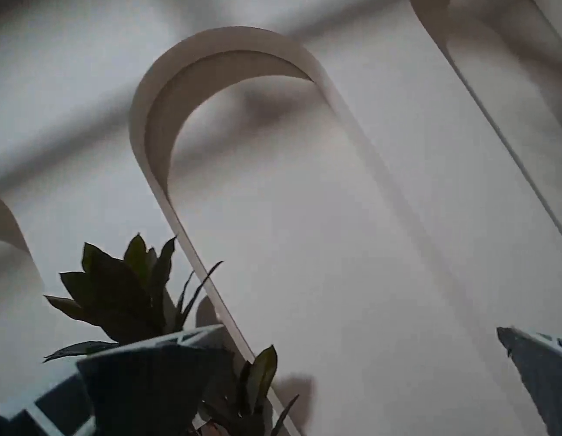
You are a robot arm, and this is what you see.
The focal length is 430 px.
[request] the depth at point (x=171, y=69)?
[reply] 1.82 m from the camera.
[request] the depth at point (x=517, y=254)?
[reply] 1.51 m from the camera.
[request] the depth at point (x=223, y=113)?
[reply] 1.86 m from the camera.
